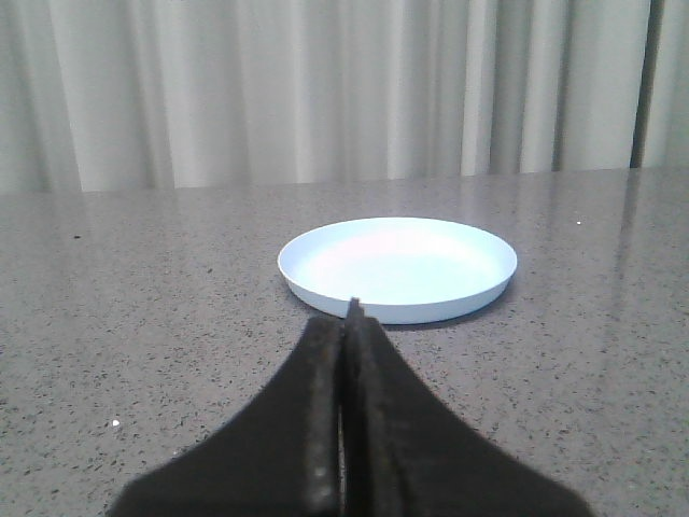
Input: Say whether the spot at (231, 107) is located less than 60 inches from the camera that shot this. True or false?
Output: true
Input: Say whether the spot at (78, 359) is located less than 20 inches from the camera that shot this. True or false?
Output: true
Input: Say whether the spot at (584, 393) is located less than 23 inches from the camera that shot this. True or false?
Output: true
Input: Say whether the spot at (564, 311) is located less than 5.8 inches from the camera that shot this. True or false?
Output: false
